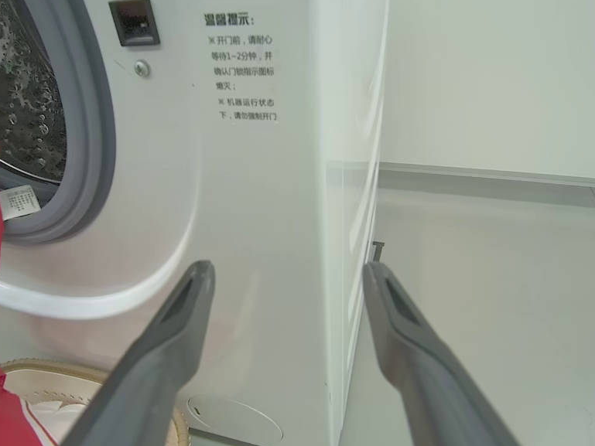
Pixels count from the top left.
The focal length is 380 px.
[request] Judging by depth only, is the point at (329,444) nearer to the viewer than the point at (398,89)?
[A] Yes
[B] No
[reply] [A] Yes
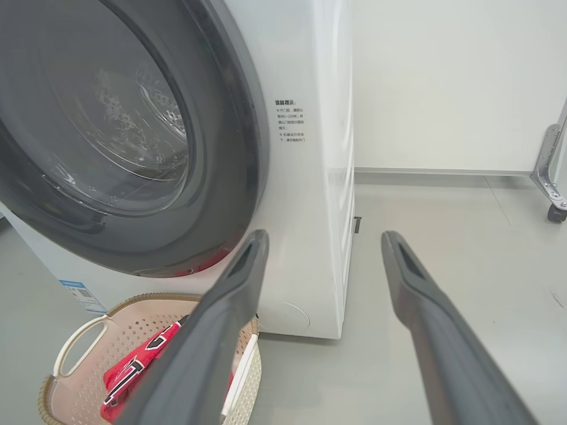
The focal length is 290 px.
[request] Judging by depth only, is the point at (196,326) nearer to the viewer than the point at (346,369)?
[A] No
[B] Yes
[reply] [B] Yes
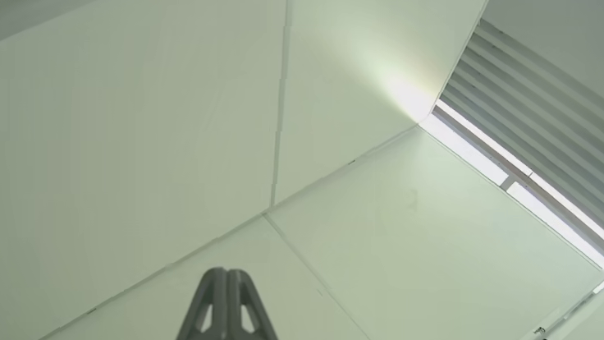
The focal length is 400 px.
[request] Judging by depth only, is the point at (413,177) nearer to the viewer than the point at (145,53)?
[A] No
[B] Yes
[reply] [A] No
